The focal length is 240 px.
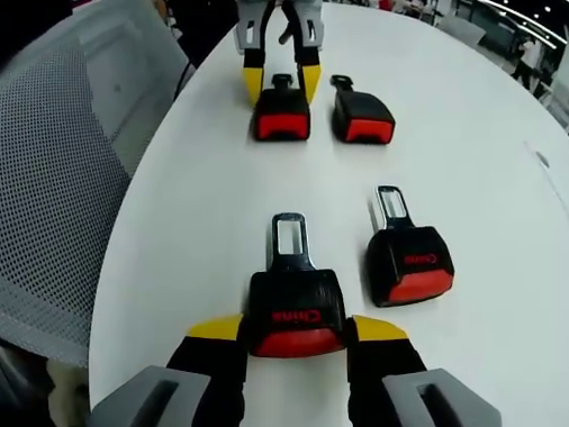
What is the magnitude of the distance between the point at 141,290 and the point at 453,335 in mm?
220

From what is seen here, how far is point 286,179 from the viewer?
193 mm

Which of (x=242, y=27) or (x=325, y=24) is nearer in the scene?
(x=242, y=27)

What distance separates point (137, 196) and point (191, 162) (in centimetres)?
6.0

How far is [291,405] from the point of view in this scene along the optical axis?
0.10 meters

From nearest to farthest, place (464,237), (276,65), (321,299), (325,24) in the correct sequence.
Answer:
(321,299) < (464,237) < (276,65) < (325,24)

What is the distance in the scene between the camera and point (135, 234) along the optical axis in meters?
0.16

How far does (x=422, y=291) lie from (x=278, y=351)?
0.09 metres

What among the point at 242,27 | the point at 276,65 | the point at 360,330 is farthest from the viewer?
the point at 276,65

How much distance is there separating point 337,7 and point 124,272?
1.35 m

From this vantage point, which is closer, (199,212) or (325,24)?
(199,212)

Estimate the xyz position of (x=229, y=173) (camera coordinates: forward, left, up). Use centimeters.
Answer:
(19.7, 4.6, 3.4)

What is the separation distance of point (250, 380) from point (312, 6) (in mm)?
337

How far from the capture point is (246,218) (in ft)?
0.57

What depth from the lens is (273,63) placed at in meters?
0.33

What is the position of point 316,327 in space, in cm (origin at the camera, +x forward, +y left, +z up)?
(10.3, -1.5, -5.4)

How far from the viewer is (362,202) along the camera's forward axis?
0.18 meters

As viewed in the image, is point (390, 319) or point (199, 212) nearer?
point (390, 319)

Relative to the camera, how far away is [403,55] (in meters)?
0.41

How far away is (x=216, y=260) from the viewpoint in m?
0.15

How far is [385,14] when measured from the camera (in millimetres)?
891

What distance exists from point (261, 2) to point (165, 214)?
0.24 metres

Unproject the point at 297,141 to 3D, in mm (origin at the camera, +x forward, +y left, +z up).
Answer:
(219, -12, 69)
